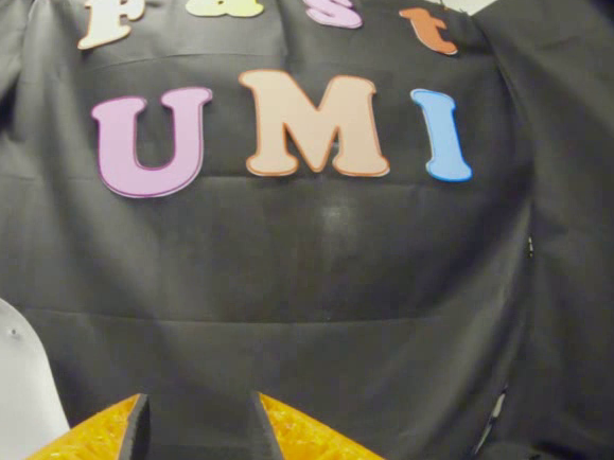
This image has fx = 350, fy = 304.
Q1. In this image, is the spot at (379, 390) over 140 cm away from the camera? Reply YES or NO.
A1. NO

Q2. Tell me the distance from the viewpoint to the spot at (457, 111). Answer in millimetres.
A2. 913 mm

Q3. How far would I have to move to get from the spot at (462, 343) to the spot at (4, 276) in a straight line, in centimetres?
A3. 120.1 cm

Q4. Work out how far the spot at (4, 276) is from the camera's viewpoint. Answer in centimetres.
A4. 59.0 cm

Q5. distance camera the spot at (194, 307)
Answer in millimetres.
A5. 697 mm

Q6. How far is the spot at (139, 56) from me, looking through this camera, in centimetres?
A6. 73.2 cm

